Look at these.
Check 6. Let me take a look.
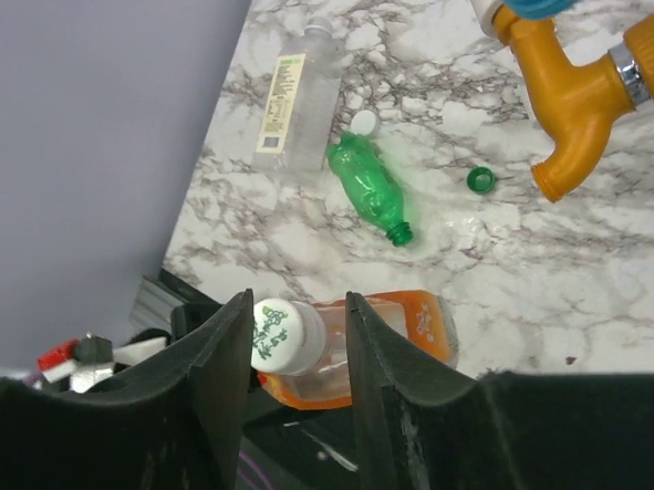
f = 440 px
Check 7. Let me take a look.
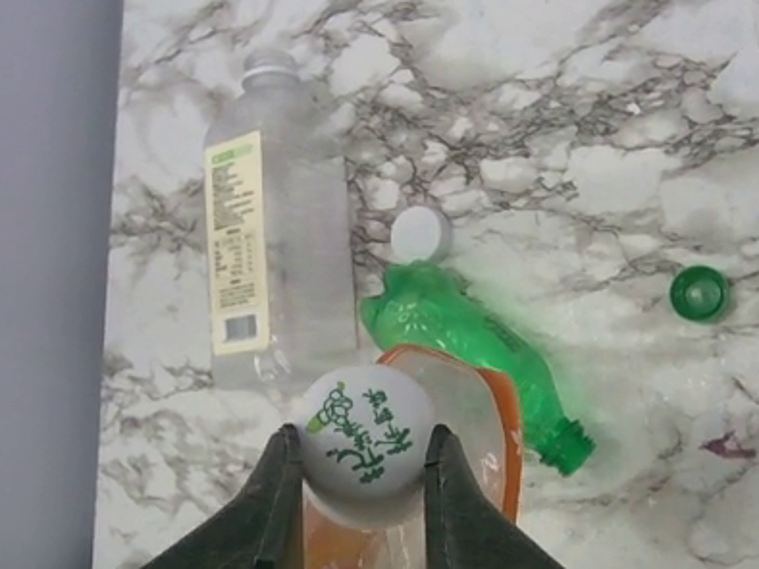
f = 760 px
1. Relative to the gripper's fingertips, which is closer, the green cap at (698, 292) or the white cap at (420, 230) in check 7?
green cap
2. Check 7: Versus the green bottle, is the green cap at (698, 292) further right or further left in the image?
right
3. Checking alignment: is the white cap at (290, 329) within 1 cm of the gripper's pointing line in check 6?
no
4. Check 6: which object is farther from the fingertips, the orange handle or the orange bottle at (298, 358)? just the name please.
orange handle
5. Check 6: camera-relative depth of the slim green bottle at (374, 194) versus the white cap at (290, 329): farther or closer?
farther
